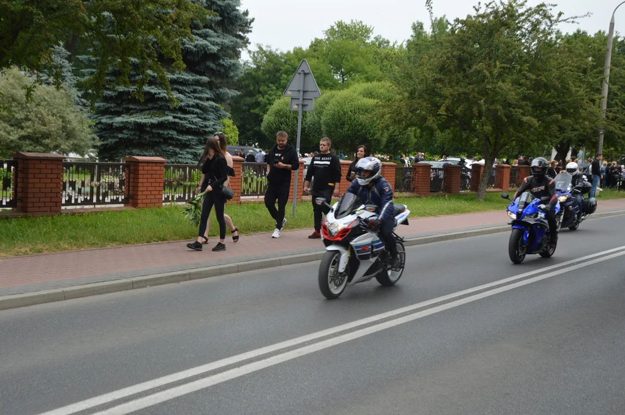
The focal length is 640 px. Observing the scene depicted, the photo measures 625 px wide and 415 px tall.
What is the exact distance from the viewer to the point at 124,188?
48.1 ft

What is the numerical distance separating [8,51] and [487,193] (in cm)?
2073

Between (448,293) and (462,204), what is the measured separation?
1344 centimetres

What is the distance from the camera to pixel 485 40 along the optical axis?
73.2 ft

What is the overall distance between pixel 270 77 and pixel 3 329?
74.5 metres

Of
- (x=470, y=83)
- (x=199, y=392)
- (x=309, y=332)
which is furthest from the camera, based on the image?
(x=470, y=83)

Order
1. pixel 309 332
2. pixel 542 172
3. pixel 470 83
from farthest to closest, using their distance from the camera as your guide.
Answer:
pixel 470 83
pixel 542 172
pixel 309 332

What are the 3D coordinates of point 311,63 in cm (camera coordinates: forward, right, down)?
(6962, -12, -1558)

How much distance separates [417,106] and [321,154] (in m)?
11.5

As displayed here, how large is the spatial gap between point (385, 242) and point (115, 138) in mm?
19250

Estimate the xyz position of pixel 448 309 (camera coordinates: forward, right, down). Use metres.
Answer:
(7.17, 1.52, 1.14)

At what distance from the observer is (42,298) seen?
6910mm

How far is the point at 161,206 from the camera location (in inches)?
594

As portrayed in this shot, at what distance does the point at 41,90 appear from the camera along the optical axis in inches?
1132

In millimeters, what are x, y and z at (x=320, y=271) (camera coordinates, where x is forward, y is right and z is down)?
(7219, 91, 715)

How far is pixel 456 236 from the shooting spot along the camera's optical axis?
46.3 ft

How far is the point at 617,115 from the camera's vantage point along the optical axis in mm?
28031

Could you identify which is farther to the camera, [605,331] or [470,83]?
[470,83]

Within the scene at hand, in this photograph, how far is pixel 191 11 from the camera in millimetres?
11992

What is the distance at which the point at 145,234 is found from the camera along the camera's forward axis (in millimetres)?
10961

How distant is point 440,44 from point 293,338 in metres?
20.2

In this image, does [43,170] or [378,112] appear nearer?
[43,170]

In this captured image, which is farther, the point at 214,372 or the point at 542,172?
the point at 542,172
